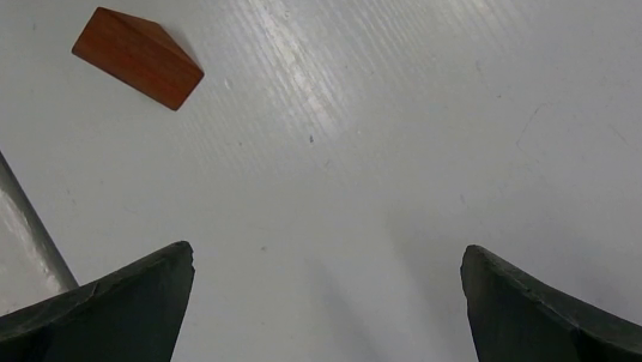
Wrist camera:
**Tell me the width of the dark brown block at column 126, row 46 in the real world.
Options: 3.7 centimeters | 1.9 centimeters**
3.7 centimeters

